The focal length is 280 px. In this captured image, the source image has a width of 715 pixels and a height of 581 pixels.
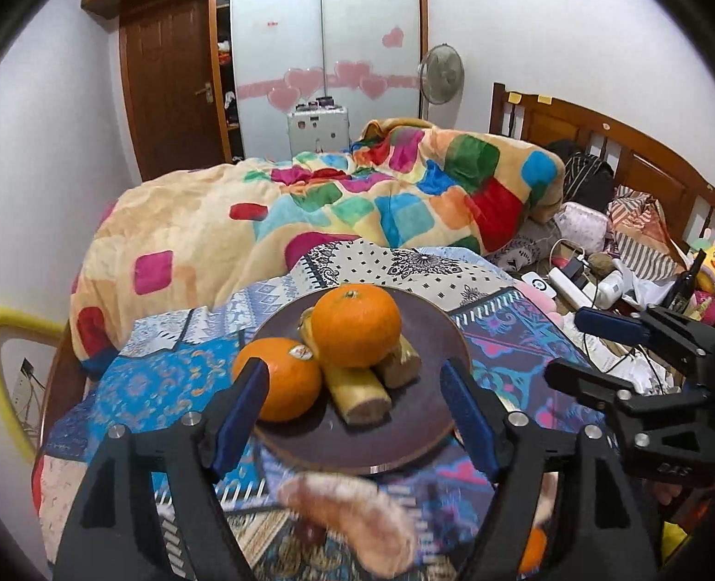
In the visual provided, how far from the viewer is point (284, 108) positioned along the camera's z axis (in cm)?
158.5

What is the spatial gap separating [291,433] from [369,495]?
0.075 m

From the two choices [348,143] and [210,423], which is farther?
[348,143]

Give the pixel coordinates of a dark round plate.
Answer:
(440, 360)

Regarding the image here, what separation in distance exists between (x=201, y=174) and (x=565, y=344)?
0.974 metres

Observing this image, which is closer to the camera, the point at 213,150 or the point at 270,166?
the point at 270,166

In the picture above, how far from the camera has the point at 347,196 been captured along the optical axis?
23.66 inches

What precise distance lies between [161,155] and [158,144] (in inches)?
4.10

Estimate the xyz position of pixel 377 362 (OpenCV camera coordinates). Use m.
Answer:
(0.015, 0.054, 0.208)

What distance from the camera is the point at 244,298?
400 millimetres

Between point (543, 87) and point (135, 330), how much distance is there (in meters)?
1.784

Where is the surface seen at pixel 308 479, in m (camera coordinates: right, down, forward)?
(-0.031, 0.123, 0.153)

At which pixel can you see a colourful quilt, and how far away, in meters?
(355,208), 0.555 meters

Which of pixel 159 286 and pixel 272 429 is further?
pixel 159 286

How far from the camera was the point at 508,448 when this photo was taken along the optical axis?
0.200 ft

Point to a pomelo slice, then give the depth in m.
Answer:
(355, 516), 0.133 m

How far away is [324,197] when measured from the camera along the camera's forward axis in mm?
620

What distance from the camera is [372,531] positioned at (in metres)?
0.124

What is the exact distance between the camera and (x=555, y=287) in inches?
22.81

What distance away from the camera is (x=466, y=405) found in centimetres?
8.2
